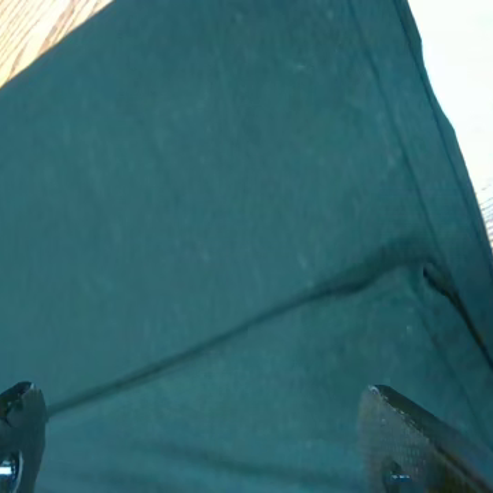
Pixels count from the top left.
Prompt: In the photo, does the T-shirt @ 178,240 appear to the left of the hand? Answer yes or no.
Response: yes

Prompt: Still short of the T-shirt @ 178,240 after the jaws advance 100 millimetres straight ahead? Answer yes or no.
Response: yes

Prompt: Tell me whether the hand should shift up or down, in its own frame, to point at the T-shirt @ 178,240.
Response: down

